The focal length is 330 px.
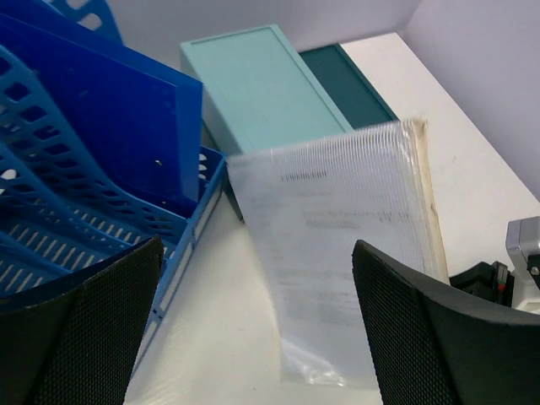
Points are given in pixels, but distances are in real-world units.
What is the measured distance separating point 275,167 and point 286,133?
89mm

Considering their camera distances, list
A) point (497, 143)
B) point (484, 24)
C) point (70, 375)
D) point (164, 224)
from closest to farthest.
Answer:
point (70, 375) < point (164, 224) < point (484, 24) < point (497, 143)

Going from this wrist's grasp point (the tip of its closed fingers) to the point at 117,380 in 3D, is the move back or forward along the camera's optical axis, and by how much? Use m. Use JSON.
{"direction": "back", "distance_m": 0.042}

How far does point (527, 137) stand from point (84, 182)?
2.770 feet

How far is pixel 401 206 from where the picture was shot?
289mm

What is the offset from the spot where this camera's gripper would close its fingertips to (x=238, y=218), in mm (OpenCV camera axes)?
(-43, 5, 386)

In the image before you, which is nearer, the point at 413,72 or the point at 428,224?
the point at 428,224

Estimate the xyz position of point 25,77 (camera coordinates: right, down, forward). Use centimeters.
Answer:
(-18.8, -9.9, 25.2)

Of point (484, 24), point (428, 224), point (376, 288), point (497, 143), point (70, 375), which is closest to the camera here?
point (70, 375)

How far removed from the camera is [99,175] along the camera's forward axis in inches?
14.61

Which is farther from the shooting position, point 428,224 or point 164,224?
point 164,224

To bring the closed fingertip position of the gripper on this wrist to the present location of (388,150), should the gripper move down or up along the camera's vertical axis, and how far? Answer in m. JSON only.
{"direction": "up", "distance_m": 0.063}

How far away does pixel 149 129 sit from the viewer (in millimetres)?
287

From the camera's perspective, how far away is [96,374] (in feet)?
0.311

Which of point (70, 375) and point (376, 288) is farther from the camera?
point (376, 288)

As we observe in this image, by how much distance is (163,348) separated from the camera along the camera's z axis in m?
0.437

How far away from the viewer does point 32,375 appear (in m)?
0.070

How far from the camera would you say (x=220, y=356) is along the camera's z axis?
1.463 feet

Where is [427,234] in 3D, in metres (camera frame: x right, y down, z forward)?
(0.137, 0.025, 0.283)

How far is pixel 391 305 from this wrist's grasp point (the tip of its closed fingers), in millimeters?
67

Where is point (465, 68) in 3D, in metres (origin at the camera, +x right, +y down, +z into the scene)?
(0.457, -0.316, 0.758)

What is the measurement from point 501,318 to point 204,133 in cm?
50.9

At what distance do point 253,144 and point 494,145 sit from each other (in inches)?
25.58

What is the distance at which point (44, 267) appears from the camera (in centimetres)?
43.5

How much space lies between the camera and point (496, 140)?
755 millimetres

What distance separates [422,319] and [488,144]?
80.6cm

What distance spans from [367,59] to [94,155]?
654 mm
